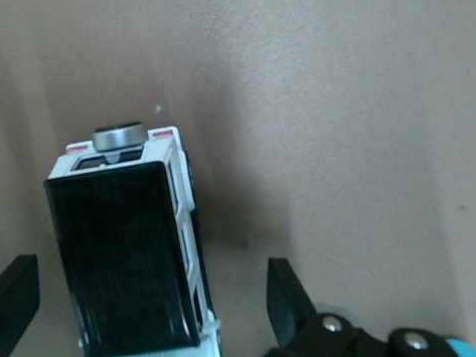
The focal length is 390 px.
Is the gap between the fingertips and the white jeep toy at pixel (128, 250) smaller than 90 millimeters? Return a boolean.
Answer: True
